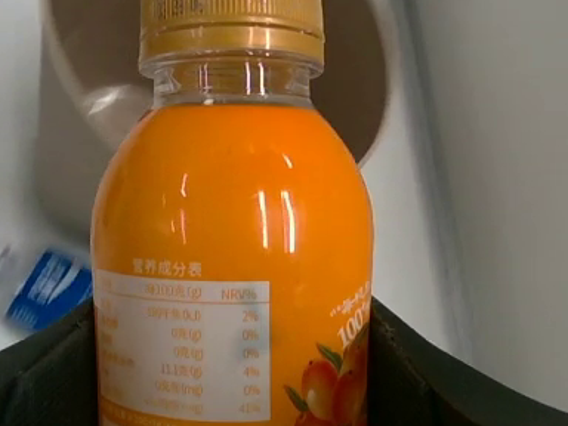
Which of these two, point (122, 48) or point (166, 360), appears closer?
point (166, 360)

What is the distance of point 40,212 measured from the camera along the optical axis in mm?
458

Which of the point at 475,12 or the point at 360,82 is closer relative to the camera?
the point at 360,82

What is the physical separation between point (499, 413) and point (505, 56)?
602mm

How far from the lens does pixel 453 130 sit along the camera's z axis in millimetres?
674

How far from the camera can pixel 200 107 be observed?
0.11 m

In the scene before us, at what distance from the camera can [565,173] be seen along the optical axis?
550mm

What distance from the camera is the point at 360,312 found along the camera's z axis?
0.12 metres

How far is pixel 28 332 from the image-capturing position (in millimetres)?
442

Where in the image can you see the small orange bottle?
(231, 278)

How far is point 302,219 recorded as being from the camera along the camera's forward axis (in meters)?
0.11

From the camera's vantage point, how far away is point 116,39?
413 millimetres

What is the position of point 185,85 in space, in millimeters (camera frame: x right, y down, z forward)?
(-20, -25, 116)

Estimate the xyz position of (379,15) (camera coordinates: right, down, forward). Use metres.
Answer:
(0.055, -0.114, 0.342)

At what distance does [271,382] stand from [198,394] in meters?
0.01

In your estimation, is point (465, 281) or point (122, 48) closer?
point (122, 48)

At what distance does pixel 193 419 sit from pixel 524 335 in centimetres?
55.6

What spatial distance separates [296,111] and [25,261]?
1.319ft
